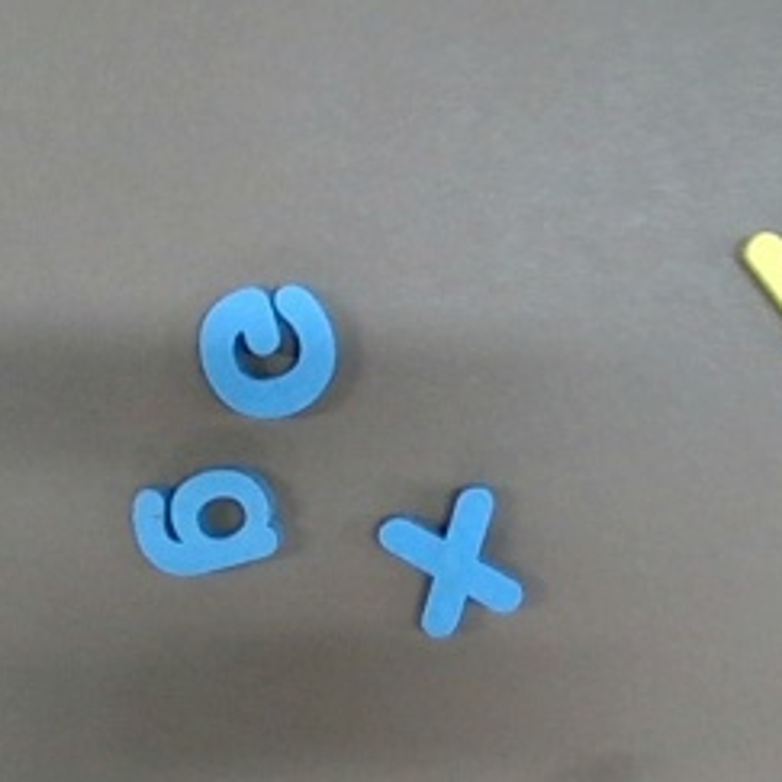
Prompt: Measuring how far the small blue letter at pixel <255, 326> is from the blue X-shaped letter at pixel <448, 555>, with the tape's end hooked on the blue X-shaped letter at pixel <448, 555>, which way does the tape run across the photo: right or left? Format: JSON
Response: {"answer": "left"}

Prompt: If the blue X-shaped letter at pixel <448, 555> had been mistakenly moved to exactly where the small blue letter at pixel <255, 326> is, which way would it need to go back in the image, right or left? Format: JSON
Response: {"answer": "right"}

